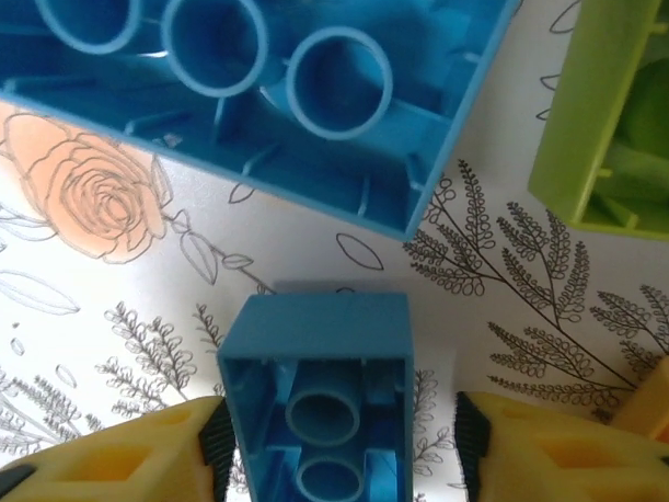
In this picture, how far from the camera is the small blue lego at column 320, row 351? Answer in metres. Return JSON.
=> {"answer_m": 0.066}
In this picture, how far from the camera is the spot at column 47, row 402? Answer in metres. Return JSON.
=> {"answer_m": 0.111}
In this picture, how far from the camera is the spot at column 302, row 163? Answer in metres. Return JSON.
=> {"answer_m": 0.073}
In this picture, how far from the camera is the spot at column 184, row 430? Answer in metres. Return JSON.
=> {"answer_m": 0.073}
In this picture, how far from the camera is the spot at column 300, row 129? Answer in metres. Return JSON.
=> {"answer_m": 0.075}
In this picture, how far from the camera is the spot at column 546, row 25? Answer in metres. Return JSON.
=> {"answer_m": 0.066}
